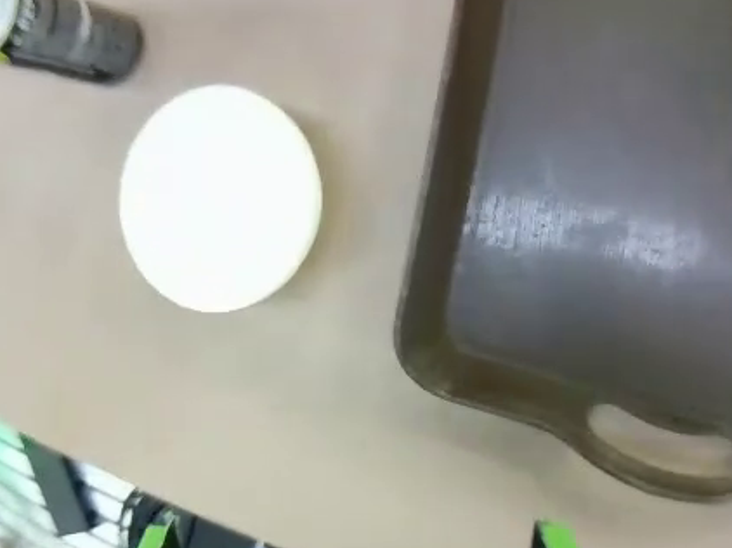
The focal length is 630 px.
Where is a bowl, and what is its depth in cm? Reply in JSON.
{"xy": [221, 196], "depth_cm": 30.1}
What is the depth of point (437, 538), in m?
0.34
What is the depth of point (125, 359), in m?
0.40
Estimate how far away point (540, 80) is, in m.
0.28
